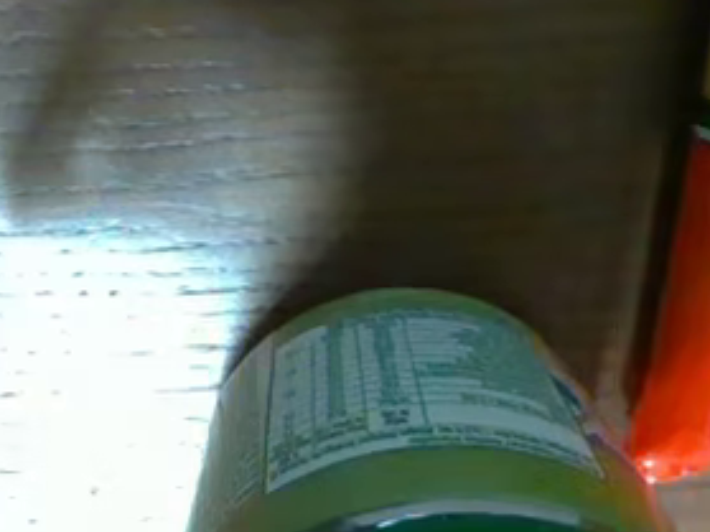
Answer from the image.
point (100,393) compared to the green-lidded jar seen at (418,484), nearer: the green-lidded jar seen at (418,484)
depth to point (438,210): 13.8 cm
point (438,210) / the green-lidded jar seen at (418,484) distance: 6.0 cm
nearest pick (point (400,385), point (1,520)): point (400,385)
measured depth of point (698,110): 12.5 cm
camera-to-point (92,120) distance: 12.9 cm
